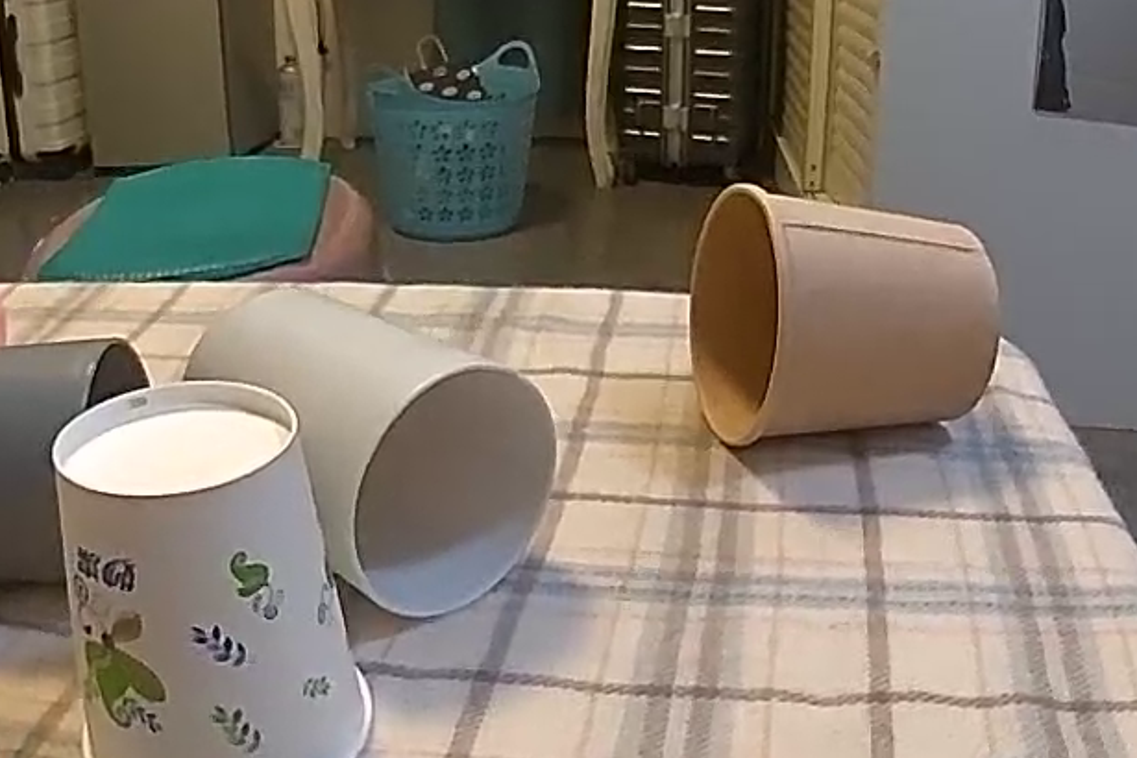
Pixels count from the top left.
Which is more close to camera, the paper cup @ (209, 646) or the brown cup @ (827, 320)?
I'd say the paper cup.

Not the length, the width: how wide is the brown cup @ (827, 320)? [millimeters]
It's about 73 millimeters across.

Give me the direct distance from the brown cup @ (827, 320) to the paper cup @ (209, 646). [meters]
Close to 0.217 meters.

